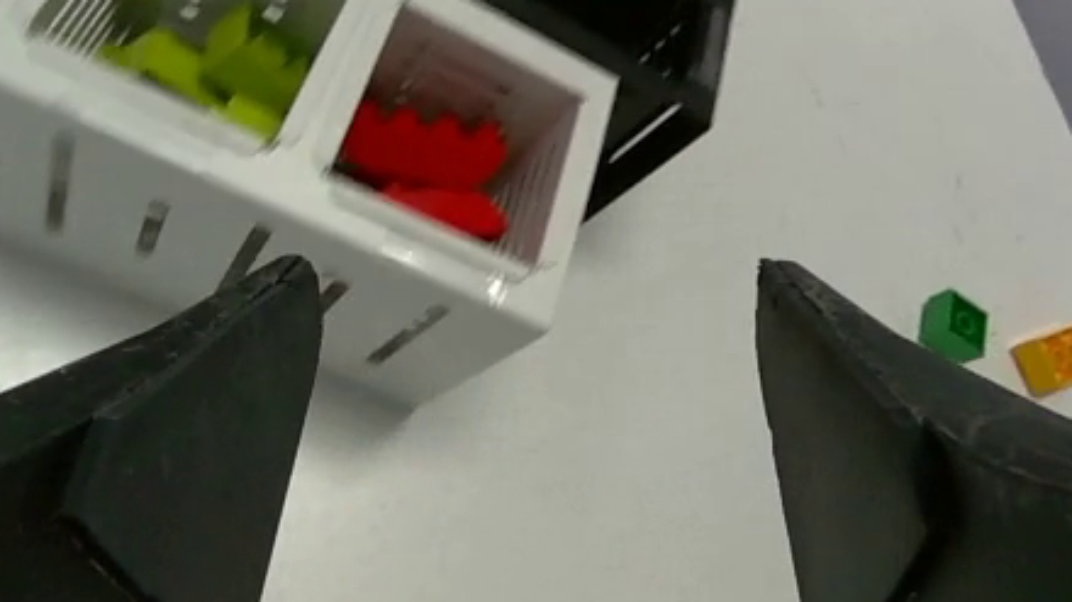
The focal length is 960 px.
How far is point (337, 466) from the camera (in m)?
0.385
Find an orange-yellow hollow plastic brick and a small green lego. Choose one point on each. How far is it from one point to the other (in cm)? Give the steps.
Orange-yellow hollow plastic brick: at (1056, 359), depth ≈ 60.2 cm
Small green lego: at (953, 327), depth ≈ 56.4 cm
Offset in the image plane ≈ 8.5 cm
Depth offset = 60.2 - 56.4 = 3.8 cm
Total distance = √(offset in the image plane² + depth offset²) = √(8.5² + 3.8²) = 9.3 cm
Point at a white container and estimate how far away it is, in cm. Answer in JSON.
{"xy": [91, 169], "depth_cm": 28.7}
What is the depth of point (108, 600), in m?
0.082
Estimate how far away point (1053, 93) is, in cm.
77.6
